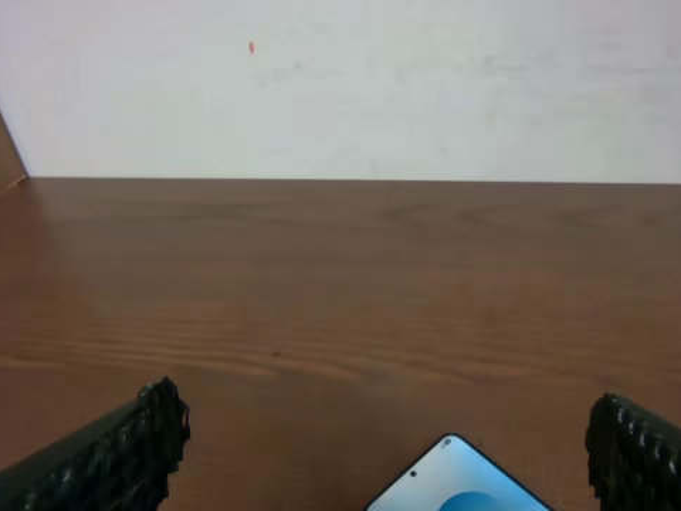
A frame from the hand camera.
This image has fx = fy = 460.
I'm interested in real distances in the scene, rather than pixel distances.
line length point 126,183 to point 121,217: 11.0 centimeters.
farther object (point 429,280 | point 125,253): Point 125,253.
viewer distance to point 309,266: 44.5 centimeters.
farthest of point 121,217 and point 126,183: Point 126,183.
